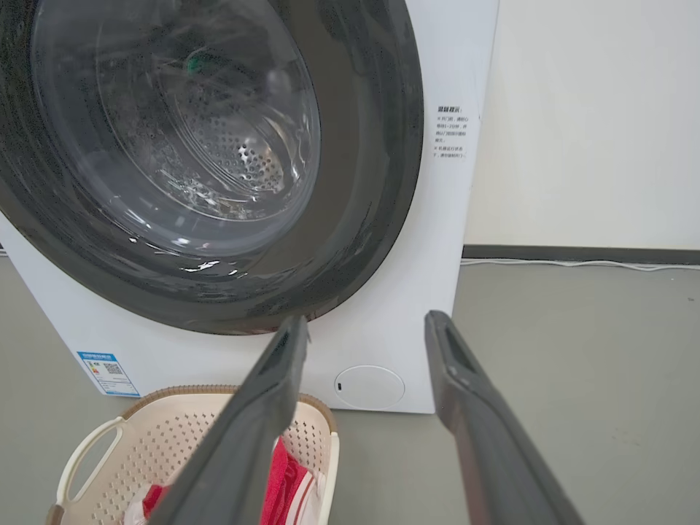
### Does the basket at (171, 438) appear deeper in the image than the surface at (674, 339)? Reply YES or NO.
NO.

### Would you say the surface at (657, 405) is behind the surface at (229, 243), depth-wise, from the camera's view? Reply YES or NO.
YES.

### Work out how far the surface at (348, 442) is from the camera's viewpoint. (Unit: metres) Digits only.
0.526

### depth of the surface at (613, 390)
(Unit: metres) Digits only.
0.553

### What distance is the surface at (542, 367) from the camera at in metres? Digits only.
0.597

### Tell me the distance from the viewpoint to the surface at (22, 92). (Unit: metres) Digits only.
0.366

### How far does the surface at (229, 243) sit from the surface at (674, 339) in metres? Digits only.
0.779

